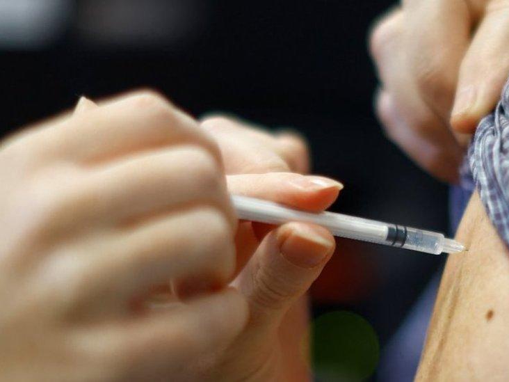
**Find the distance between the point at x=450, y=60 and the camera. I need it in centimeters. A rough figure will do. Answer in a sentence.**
The point at x=450, y=60 sits 39 centimeters from the camera.

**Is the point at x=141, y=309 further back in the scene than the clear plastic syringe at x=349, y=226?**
no

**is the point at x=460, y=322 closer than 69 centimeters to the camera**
yes

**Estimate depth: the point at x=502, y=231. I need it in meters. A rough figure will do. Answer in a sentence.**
Looking through the camera, the point at x=502, y=231 is about 0.30 meters away.

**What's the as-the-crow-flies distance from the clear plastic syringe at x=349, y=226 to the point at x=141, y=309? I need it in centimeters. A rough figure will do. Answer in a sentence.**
distance from the clear plastic syringe at x=349, y=226 to the point at x=141, y=309 is roughly 7 centimeters

